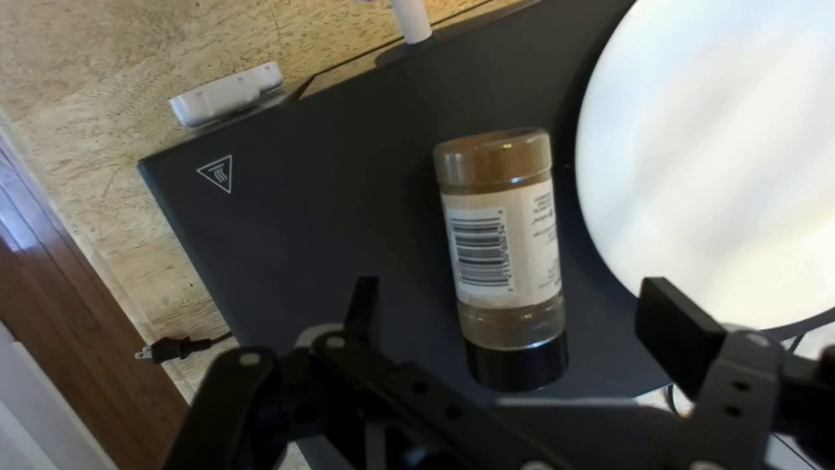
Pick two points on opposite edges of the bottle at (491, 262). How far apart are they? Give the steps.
True size ≈ 4.0 cm
Edges: (453, 267), (557, 255)
Size in pixels = √((557 − 453)² + (267 − 255)²) = 105 px
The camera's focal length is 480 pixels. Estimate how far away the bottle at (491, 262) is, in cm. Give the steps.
Distance from the camera = focal length × true size ÷ size in pixels = 480 × 4.0 ÷ 105 = 18.3 cm
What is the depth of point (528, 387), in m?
0.190
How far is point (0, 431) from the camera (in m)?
1.224
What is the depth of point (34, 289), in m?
1.350
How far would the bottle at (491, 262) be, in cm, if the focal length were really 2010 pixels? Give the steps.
Distance from the camera = focal length × true size ÷ size in pixels = 2010 × 4.0 ÷ 105 = 76.6 cm
